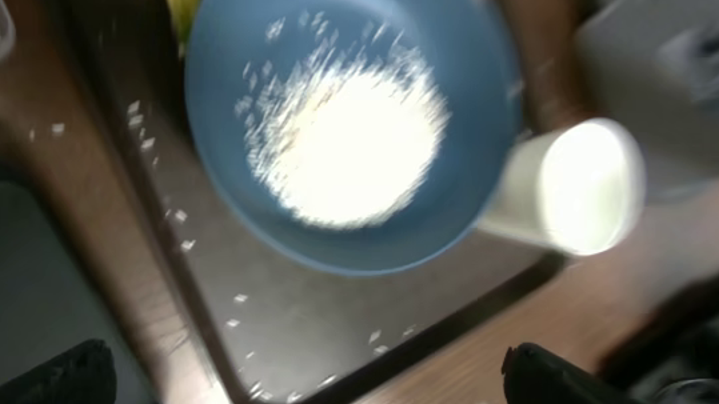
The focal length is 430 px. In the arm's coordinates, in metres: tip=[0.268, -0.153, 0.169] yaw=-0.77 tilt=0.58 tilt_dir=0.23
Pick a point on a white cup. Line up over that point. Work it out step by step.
White cup: at (568, 199)
Spot straight below the gripper: (209, 274)
Gap right in the image ≈ 0.202 m
Gap up in the image ≈ 0.047 m
Image right, in the arm's axes = (cos(yaw), sin(yaw)) = (cos(-0.77), sin(-0.77)) = (0.718, -0.696)
Image up, in the arm's axes = (-sin(yaw), cos(yaw)) = (0.696, 0.718)
Move = gap right × image right + gap up × image up = 0.202 × (0.718, -0.696) + 0.047 × (0.696, 0.718) = (0.178, -0.107) m
Goal = tip + move = (0.268, -0.153) + (0.178, -0.107) = (0.446, -0.260) m
Length of the move = √(0.178² + (-0.107)²) = 0.208 m
Already lined up (within 0.02 m)? 0.208 ≥ 0.02, so no
